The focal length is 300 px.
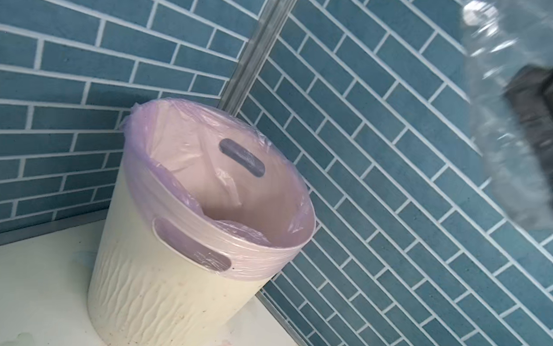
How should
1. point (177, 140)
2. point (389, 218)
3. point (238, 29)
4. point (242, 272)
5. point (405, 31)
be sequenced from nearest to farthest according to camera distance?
point (242, 272), point (177, 140), point (405, 31), point (389, 218), point (238, 29)

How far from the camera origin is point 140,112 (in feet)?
1.207

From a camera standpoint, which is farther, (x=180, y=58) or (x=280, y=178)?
(x=180, y=58)

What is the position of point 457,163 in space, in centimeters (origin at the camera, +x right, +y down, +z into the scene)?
(31.6, -1.2, 51.4)

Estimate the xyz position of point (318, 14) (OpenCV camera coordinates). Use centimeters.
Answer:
(8.2, -27.1, 61.6)

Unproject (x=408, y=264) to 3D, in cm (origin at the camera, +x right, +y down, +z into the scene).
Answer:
(26.6, 17.2, 56.6)

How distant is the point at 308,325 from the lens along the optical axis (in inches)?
27.40

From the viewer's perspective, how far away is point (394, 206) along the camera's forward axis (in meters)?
0.571

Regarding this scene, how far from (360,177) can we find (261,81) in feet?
0.959

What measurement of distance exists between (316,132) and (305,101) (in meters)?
0.064

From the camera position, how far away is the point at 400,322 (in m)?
0.583

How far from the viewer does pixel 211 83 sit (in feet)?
2.162

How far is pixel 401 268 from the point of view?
22.60 inches

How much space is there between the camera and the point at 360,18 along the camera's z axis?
579 millimetres

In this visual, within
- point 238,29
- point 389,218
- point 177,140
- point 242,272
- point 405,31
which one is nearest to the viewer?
point 242,272

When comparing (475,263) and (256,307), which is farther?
(256,307)

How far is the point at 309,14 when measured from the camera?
625 mm

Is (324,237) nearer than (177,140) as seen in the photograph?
No

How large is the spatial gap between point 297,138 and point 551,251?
489mm

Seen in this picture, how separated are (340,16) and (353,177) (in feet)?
0.904

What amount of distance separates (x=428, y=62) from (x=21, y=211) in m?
0.709

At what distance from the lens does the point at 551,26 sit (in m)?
0.124

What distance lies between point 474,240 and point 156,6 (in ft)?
2.021
